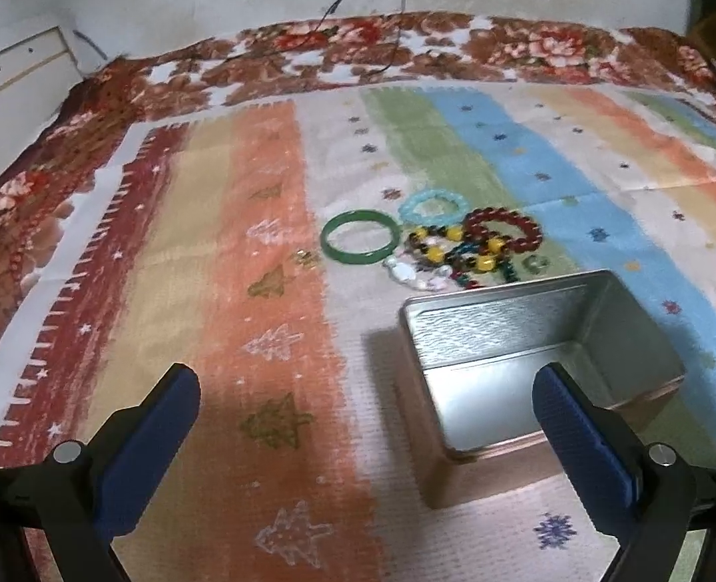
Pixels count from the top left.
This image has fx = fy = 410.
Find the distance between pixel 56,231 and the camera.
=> 40.5 cm.
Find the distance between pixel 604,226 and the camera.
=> 37.0 cm.
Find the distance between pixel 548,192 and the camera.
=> 42.0 cm.
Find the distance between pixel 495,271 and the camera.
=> 33.1 cm.
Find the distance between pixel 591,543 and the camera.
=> 16.2 cm.
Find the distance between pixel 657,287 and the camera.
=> 29.8 cm.
